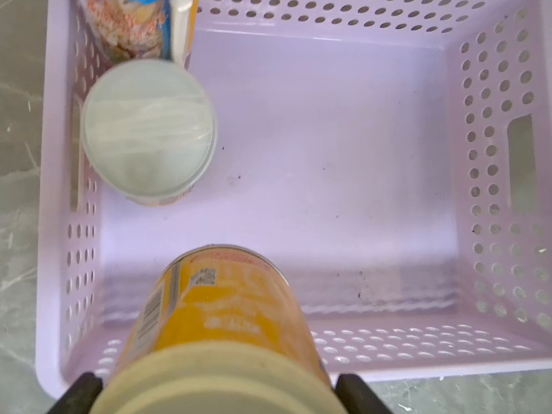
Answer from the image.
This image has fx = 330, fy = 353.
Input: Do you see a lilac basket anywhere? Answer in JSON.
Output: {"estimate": true}
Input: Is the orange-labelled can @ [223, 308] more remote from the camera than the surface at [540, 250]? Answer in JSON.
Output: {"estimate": false}
